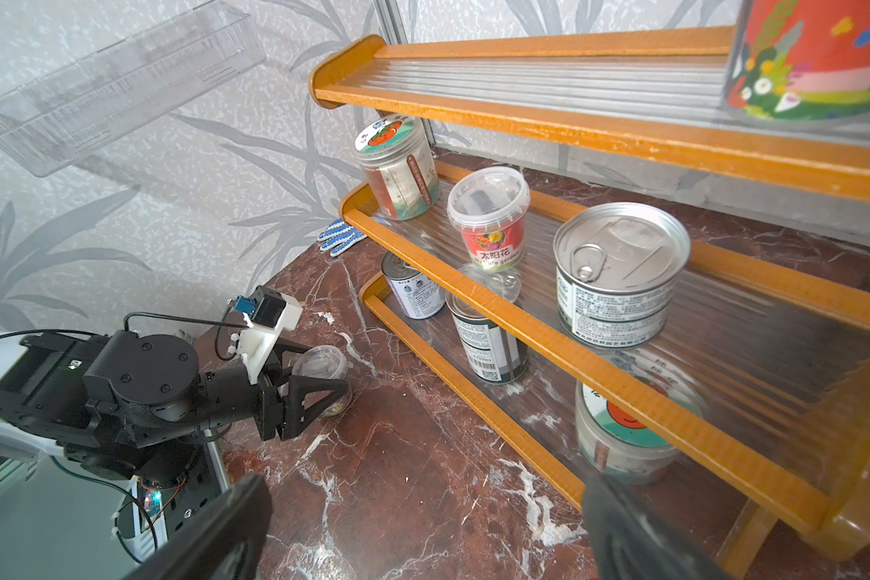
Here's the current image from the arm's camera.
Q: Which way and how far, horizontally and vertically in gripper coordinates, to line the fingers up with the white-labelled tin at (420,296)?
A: 0.9 cm to the left, 11.6 cm down
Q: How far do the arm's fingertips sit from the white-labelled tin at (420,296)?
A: 37.0 cm
